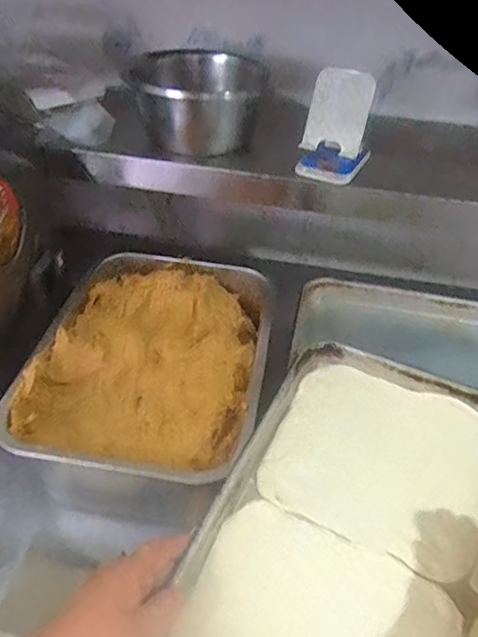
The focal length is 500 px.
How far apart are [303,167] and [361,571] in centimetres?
45.3

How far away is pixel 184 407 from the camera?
57.5cm

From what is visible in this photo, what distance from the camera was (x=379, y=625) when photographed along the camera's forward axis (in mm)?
369

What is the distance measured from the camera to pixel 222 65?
68.3 cm

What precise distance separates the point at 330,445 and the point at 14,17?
75.3cm

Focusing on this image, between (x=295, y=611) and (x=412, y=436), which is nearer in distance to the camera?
(x=295, y=611)

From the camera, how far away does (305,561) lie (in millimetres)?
402

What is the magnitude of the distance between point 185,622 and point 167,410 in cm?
24.3

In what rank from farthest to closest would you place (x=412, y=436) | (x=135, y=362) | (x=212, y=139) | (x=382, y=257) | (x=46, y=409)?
(x=382, y=257)
(x=212, y=139)
(x=135, y=362)
(x=46, y=409)
(x=412, y=436)

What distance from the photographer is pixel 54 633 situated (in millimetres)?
296

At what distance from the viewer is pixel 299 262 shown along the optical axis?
3.415ft

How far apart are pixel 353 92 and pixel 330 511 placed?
0.458 m

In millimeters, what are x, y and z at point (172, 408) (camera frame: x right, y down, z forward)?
(-77, 104, 576)

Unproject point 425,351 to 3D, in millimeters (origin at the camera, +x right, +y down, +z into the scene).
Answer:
(241, 42, 646)

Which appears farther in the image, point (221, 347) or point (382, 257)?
point (382, 257)

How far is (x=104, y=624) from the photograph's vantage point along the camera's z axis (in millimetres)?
301

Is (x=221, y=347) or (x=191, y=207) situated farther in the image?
(x=191, y=207)

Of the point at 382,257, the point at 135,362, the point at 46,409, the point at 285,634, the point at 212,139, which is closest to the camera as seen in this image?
the point at 285,634

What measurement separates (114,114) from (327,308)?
15.87 inches

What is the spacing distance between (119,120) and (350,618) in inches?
26.12

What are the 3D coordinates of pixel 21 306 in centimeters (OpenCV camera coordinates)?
(-27.1, -1.5, 62.1)

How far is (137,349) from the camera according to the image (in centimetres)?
60.8

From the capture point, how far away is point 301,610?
37.8 centimetres
